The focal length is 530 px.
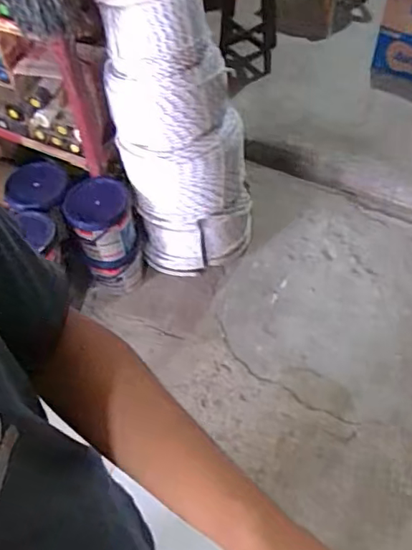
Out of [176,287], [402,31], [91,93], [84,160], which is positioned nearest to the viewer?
[91,93]

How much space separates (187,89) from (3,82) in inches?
21.94

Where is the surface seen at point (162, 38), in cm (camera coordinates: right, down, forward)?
(-10.1, -54.7, 121.6)

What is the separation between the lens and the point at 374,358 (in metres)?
1.66

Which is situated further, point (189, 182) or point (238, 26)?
point (238, 26)

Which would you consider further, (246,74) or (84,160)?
(246,74)

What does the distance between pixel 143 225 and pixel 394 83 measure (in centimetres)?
143.5

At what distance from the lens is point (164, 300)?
172.8 cm

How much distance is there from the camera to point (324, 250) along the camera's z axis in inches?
72.72

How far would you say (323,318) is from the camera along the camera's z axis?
5.664ft

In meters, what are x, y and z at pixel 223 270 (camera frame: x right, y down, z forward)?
(0.058, -0.015, 1.794)

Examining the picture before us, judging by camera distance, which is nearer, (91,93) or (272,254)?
(91,93)

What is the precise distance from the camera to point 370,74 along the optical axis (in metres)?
2.38

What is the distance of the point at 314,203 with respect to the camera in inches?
75.77

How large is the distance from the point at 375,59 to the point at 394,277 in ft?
3.56

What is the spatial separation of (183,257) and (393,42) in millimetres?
1378

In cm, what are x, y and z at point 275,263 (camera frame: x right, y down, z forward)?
(23.7, -4.0, 181.0)

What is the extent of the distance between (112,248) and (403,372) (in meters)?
0.95

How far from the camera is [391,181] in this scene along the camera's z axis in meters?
2.00

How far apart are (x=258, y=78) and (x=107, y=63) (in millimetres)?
1158

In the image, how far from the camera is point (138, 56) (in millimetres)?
1251

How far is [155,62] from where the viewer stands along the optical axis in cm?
124.2

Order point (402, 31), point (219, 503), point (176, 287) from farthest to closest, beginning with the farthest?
point (402, 31), point (176, 287), point (219, 503)
